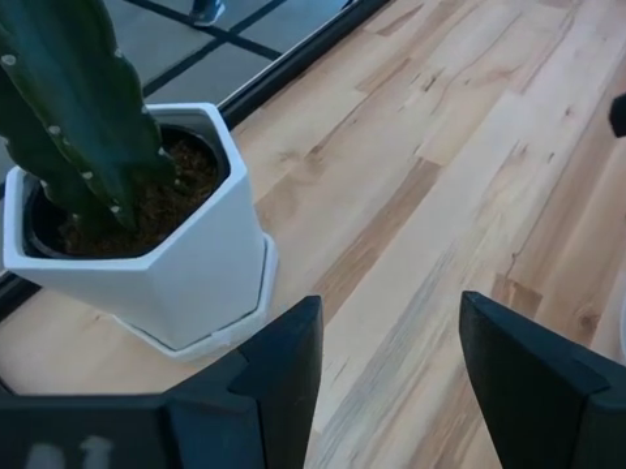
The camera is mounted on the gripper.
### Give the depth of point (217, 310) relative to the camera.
approx. 297 mm

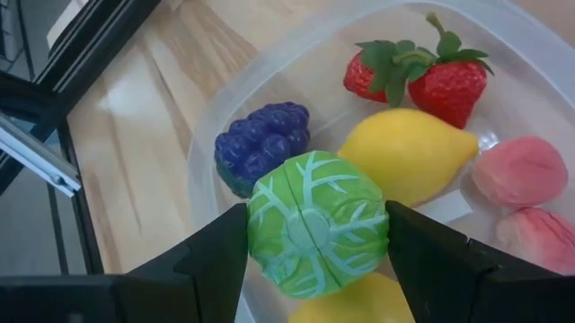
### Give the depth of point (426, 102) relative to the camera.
approx. 136 mm

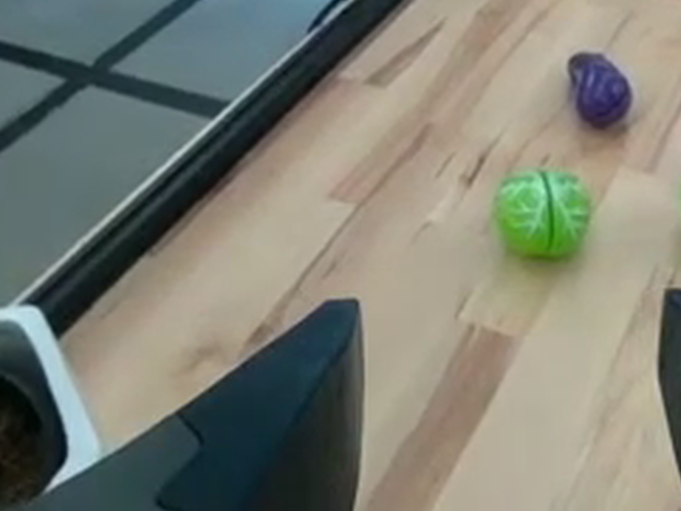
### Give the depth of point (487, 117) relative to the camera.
approx. 608 mm

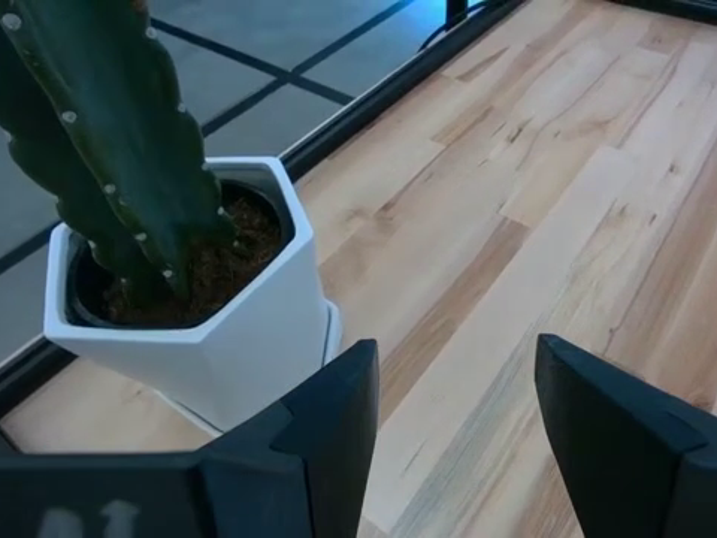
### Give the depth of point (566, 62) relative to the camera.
approx. 594 mm

